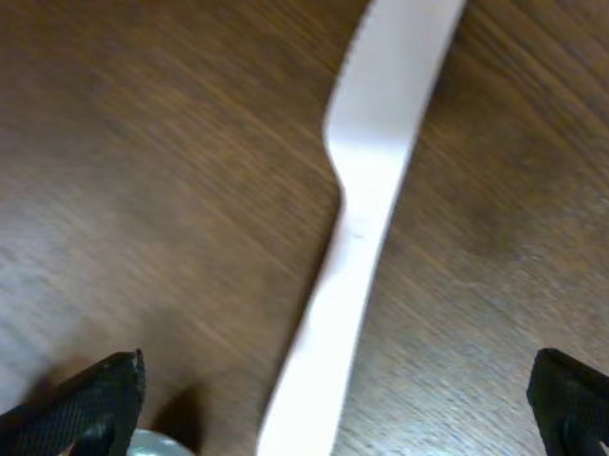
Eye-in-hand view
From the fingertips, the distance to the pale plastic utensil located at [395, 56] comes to 8 centimeters.
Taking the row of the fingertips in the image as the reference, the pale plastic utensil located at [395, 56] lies above it.
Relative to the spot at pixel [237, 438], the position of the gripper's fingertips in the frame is higher.
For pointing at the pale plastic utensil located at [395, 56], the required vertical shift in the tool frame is up.
